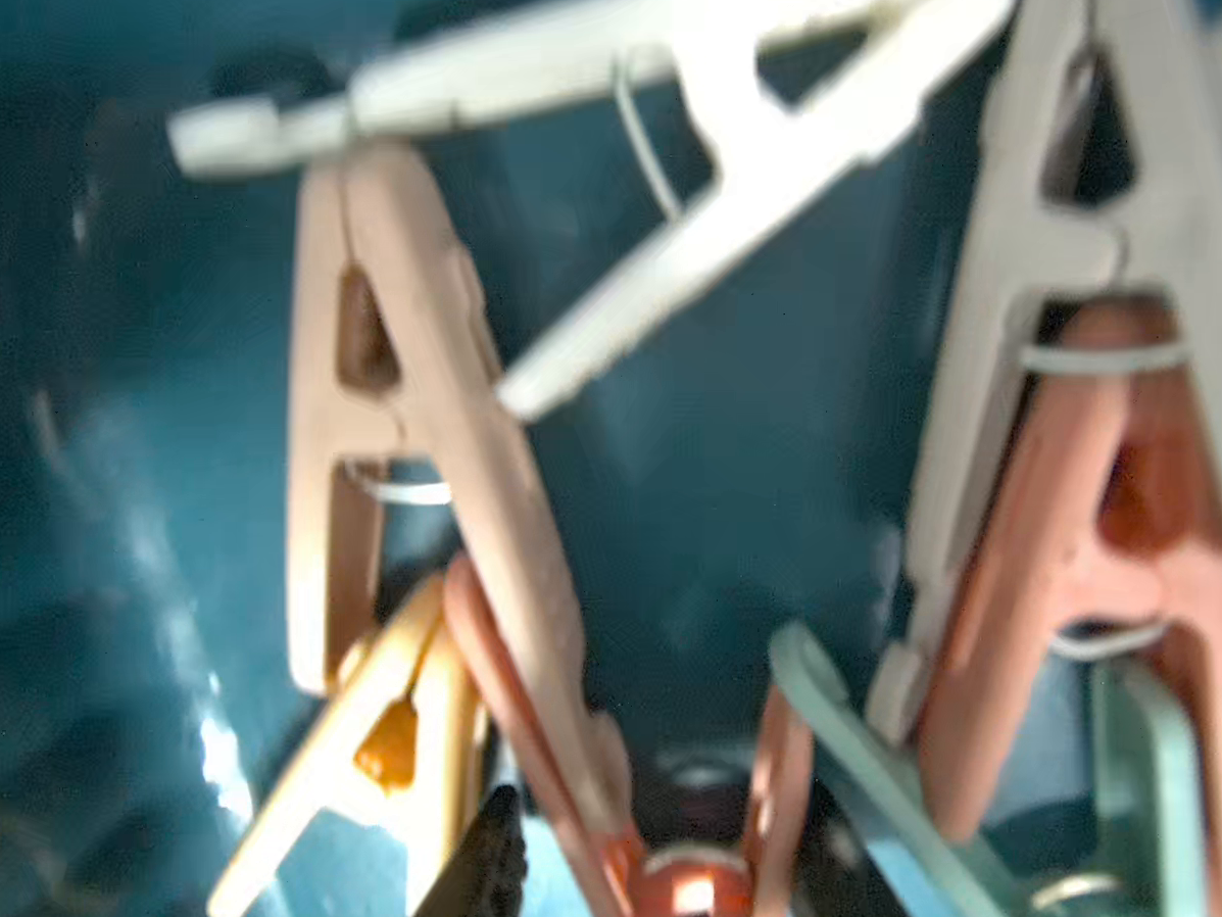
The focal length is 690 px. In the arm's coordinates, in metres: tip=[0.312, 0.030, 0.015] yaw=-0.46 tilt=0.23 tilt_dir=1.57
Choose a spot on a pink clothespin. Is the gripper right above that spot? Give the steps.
Pink clothespin: pixel (687, 897)
Going straight down, the gripper lands at: (642, 826)
Offset right in the picture ≈ 0.007 m
Offset up in the picture ≈ -0.005 m
Picture right, in the arm's axes = (cos(yaw), sin(yaw)) = (cos(-0.46), sin(-0.46)) = (0.896, -0.444)
Picture up, in the arm's axes = (-sin(yaw), cos(yaw)) = (0.444, 0.896)
Move = offset right × picture right + offset up × picture up = 0.007 × (0.896, -0.444) + (-0.005) × (0.444, 0.896) = (0.004, -0.008) m
New position = tip + move = (0.312, 0.030) + (0.004, -0.008) = (0.316, 0.022) m
Distance to move = √(0.004² + (-0.008)²) = 0.009 m
Lined up (within 0.02 m)? 0.009 < 0.02, so yes
